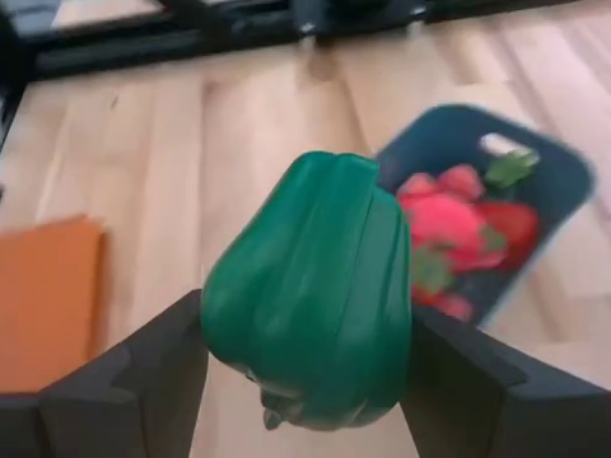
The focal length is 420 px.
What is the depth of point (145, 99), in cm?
41.0
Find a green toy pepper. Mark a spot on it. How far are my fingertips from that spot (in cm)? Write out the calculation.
Where the fingertips would meet: at (299, 302), depth: about 10.9 cm
Green toy pepper: at (306, 318), depth: about 7.5 cm
Ahead = object depth - fingertip depth = 7.5 - 10.9 = -3.4 cm
Right of the fingertips: about -0.2 cm
Down from the fingertips: about -0.3 cm
Distance = sqrt(ahead^2 + right^2 + down^2) = sqrt((-3.4)^2 + (-0.2)^2 + (-0.3)^2) = 3.4 cm
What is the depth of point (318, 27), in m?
0.400
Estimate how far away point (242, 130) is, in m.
0.367
